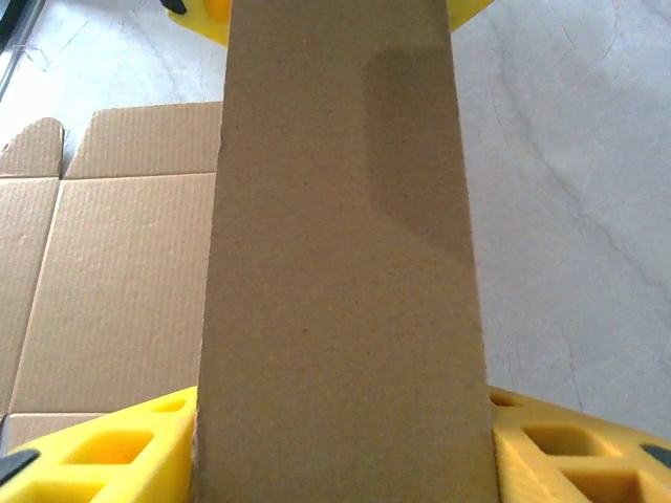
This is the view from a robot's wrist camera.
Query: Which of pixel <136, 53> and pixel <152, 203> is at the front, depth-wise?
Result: pixel <152, 203>
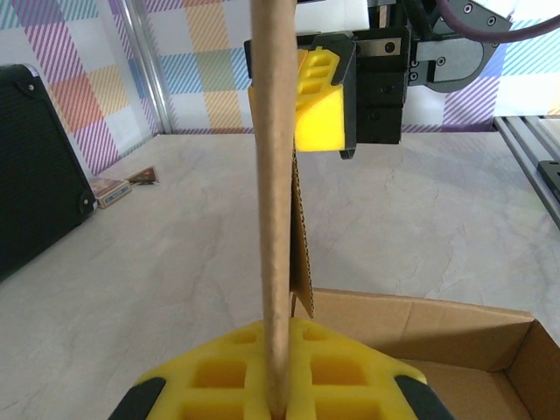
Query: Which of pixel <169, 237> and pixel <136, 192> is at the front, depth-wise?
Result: pixel <169, 237>
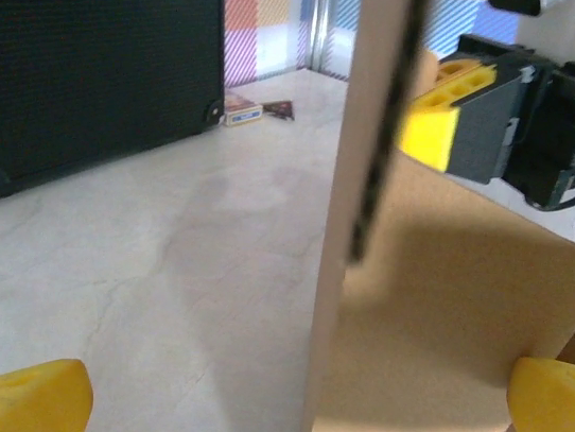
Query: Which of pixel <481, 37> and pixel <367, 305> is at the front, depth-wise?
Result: pixel <367, 305>
